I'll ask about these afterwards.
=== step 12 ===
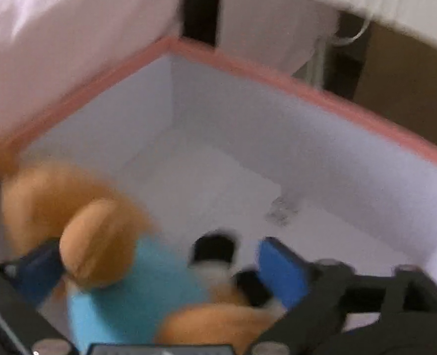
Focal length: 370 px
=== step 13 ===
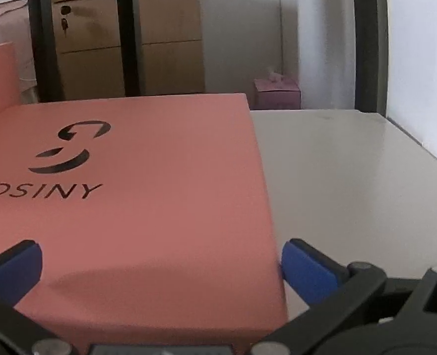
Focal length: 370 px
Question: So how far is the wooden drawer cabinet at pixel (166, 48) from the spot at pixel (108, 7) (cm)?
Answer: 18.8cm

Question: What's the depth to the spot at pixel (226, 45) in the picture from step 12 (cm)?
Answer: 40.4cm

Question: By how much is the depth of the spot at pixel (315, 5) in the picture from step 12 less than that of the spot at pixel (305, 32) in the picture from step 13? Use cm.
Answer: 31.0cm

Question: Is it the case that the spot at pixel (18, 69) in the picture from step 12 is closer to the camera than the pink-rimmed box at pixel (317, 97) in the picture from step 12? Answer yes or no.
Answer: yes

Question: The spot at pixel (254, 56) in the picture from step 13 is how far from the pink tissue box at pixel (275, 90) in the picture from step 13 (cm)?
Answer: 31.7cm

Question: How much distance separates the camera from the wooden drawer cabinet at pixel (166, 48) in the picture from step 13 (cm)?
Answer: 92.2cm

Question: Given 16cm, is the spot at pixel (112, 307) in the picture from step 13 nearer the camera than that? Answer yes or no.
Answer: yes

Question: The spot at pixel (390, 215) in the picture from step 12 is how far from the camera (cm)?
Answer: 29.8cm

